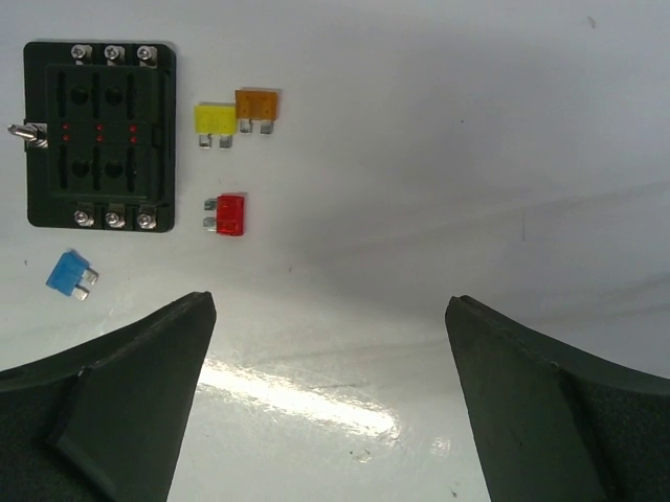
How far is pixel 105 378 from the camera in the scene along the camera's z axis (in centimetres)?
8.0

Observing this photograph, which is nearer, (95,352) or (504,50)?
(95,352)

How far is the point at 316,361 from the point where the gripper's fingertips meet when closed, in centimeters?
6.0

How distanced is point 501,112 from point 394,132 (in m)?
0.048

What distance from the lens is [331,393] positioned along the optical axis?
199 millimetres

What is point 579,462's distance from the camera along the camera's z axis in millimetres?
71

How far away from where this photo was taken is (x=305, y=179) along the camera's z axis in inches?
7.47

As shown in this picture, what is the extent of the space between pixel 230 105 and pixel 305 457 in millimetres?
173

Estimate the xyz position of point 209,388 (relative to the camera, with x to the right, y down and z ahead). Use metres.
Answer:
(-0.063, 0.067, 0.202)

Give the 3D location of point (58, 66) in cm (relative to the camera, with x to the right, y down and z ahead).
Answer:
(-11.7, -7.9, 17.1)

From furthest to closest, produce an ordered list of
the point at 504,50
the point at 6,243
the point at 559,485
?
the point at 6,243, the point at 504,50, the point at 559,485

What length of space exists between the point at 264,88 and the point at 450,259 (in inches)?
4.56

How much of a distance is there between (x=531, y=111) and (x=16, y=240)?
0.251 meters

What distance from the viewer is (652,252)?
7.25 inches

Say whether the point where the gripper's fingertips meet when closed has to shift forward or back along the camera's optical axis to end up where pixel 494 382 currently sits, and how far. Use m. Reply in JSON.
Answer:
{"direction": "back", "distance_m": 0.041}

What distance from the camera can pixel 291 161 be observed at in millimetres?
189

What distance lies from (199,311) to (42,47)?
154 millimetres

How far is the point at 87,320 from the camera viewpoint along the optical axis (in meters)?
0.202

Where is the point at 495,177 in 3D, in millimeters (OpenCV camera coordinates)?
(71, -34, 185)

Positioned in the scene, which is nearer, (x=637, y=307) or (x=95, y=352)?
(x=95, y=352)

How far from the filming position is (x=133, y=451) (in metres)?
0.091

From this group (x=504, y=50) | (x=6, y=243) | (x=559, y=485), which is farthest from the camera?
(x=6, y=243)

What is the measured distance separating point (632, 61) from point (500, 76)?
0.056 meters

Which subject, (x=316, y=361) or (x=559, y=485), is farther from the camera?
(x=316, y=361)

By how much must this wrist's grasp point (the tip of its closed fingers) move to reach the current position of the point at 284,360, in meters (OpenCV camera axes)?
(-0.020, 0.034, 0.050)

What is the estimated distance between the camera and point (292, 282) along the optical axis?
0.639 ft

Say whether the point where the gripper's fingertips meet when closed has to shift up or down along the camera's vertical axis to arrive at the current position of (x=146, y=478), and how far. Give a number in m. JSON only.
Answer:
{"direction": "down", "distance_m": 0.036}
